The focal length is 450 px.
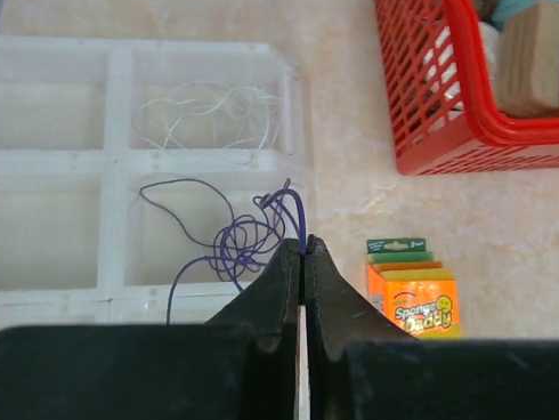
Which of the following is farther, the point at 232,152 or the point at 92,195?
the point at 92,195

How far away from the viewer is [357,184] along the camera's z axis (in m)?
0.504

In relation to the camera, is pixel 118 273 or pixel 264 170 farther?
pixel 264 170

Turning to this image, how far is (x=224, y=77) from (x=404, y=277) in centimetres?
27.6

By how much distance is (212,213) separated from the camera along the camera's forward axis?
48.0 cm

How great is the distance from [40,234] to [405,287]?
1.204 ft

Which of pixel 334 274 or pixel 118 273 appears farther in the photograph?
pixel 118 273

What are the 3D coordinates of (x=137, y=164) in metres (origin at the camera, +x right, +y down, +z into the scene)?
(-0.127, -0.041, 0.405)

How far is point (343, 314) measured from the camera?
8.6 cm

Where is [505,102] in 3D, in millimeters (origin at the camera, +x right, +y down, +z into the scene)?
(208, -99, 394)

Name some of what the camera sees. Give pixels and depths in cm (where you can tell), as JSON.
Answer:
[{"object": "white divided tray", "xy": [113, 162], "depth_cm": 40.3}, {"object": "white cable", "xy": [211, 111]}, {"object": "thin purple cable", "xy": [236, 242]}]

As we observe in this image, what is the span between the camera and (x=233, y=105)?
501 mm

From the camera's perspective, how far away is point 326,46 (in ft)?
1.737

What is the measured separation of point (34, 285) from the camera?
454 millimetres

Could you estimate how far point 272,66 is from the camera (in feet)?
1.505

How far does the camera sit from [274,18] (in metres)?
0.529

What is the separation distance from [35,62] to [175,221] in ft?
0.680

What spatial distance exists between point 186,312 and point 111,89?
215 mm
